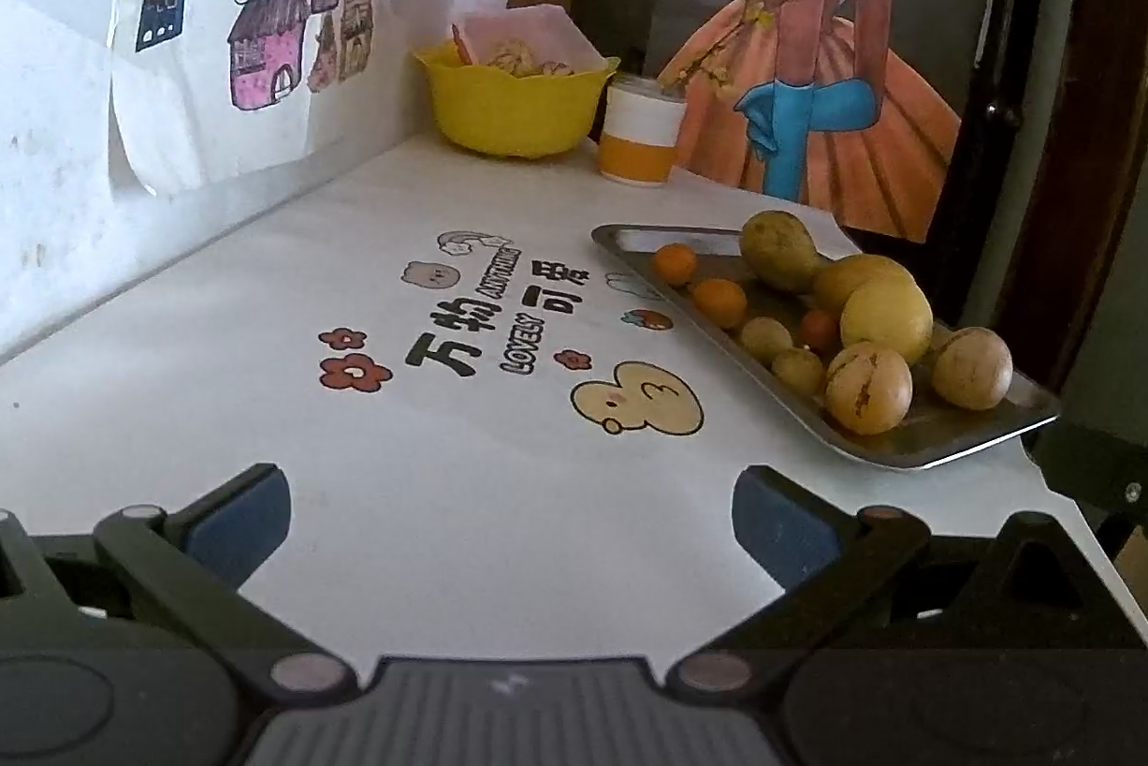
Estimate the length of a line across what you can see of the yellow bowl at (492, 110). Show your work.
Actual size ≈ 16.5 cm
Edges: (431, 95), (595, 111)
Apparent size = √((595 − 431)² + (111 − 95)²) = 165 px
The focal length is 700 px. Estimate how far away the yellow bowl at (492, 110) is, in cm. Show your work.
Depth = focal length × actual size / apparent size = 700 × 16.5 / 165 = 70.0 cm
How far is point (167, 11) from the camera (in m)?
0.292
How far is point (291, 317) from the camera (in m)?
0.320
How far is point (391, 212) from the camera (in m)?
0.492
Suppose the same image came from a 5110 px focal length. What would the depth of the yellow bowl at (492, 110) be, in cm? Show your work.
Depth = focal length × actual size / apparent size = 5110 × 16.5 / 165 = 511.0 cm
